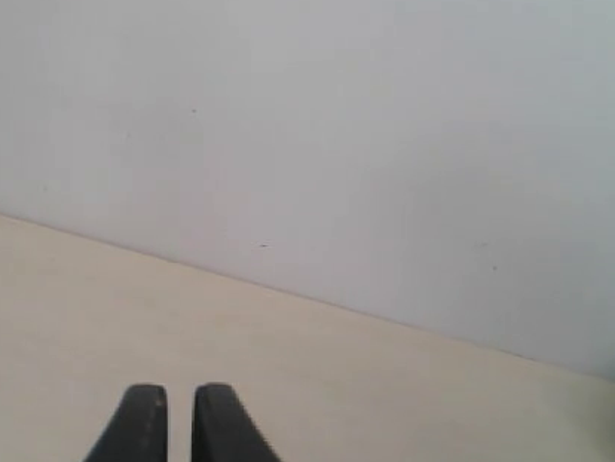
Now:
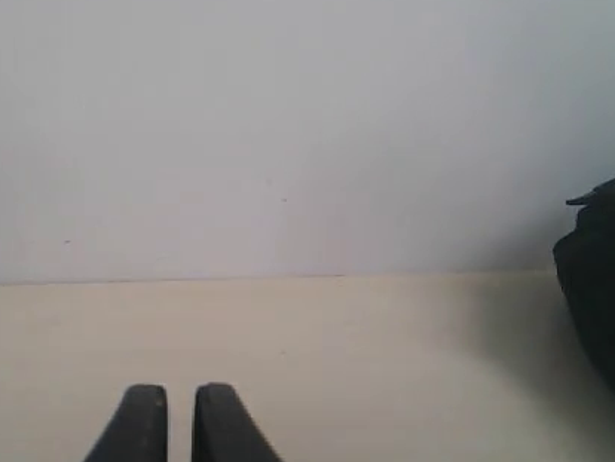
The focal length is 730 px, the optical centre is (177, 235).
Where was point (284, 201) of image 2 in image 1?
[491, 269]
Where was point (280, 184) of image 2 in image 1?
[492, 252]
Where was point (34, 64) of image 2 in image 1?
[285, 77]
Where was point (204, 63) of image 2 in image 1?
[452, 116]
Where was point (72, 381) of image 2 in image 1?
[238, 382]
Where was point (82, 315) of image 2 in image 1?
[259, 319]
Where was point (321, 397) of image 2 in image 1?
out of view
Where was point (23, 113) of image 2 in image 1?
[260, 119]
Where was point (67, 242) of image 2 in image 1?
[263, 246]
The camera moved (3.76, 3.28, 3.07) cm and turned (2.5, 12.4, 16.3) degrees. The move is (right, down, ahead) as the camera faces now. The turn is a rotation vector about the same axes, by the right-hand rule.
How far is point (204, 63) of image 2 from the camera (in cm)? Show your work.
Match in image 1: (452, 116)
Lens distortion: small
Corrected for the turn = (452, 116) rotated by (-2.5, -12.4, -16.3) degrees = (247, 107)
Parallax in y = 107 − 63 = 44 px
Pixels from centre = 107 − 235 = -128 px
Depth = (focal length × move down − pixels from centre × move ahead) ÷ parallax = (730 × 3.28 − (-128) × 3.07) ÷ 44 = (2394.4 − (-392.96)) ÷ 44 = 2787.36 ÷ 44 = 63.3 cm
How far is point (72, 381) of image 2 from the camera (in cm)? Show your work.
Match in image 1: (238, 382)
Lens distortion: small
Corrected for the turn = (238, 382) rotated by (-2.5, -12.4, -16.3) degrees = (125, 414)
Parallax in x = 125 − 72 = 53 px
Pixels from centre = 125 − 177 = -52 px
Depth = (focal length × move right − pixels from centre × move ahead) ÷ parallax = (730 × 3.76 − (-52) × 3.07) ÷ 53 = (2744.8 − (-159.64)) ÷ 53 = 2904.44 ÷ 53 = 54.8 cm
